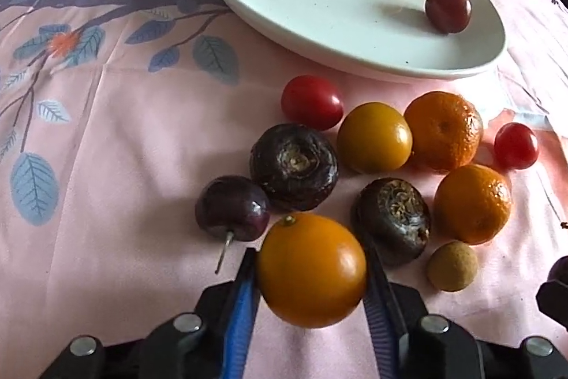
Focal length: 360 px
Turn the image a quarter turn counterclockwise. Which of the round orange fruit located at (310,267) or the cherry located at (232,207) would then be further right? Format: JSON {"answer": "the round orange fruit"}
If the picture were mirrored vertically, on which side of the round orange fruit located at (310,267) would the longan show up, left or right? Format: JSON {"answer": "right"}
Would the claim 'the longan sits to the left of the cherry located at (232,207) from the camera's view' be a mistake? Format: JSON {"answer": "yes"}
